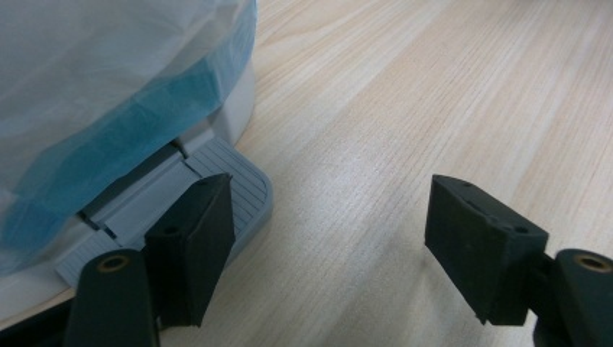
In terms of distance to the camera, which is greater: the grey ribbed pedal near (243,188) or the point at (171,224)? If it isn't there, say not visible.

The grey ribbed pedal near (243,188).

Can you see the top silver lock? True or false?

False.

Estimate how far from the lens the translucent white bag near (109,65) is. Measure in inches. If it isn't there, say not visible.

2.3 in.

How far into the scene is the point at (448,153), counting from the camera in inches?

5.5 in.

